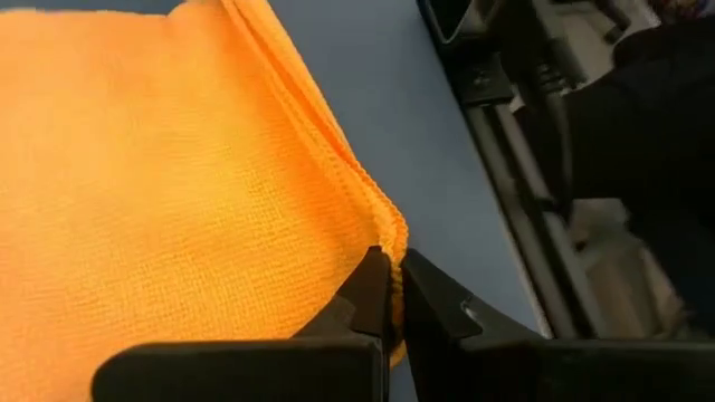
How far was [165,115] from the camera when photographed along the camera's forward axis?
12.4 centimetres

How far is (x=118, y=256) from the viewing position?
0.351 feet

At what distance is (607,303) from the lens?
118mm

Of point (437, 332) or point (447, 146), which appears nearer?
point (437, 332)

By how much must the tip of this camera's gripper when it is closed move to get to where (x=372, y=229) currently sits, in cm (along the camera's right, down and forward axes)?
(-0.6, -1.1, 0.1)

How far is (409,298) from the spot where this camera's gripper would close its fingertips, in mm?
24

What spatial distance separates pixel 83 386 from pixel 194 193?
60 mm

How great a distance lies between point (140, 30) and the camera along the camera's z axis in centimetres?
13.6

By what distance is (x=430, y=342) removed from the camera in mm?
70

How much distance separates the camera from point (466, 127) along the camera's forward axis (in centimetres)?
14.1

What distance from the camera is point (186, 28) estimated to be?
0.450ft

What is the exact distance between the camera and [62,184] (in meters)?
0.112

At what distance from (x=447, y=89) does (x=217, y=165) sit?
0.094m

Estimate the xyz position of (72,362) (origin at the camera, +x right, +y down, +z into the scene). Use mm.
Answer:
(-78, 43, 97)

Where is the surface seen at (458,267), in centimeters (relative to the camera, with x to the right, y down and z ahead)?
(3.2, 2.1, 12.0)

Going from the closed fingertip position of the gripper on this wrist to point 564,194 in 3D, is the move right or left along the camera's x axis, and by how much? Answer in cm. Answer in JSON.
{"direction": "right", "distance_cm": 6.1}

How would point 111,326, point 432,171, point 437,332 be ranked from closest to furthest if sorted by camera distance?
1. point 437,332
2. point 111,326
3. point 432,171

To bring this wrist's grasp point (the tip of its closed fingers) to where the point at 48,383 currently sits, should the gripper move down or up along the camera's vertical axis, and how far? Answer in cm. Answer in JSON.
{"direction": "down", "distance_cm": 2.8}

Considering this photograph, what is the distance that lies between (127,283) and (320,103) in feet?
0.266

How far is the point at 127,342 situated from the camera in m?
0.100

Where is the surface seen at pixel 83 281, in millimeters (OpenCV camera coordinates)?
(-80, 23, 104)

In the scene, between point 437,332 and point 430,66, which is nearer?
point 437,332

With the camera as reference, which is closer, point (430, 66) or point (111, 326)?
point (111, 326)

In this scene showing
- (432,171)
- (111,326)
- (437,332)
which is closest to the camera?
(437,332)

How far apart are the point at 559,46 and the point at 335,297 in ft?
0.329

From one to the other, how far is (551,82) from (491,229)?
0.168 feet

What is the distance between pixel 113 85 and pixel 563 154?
156 millimetres
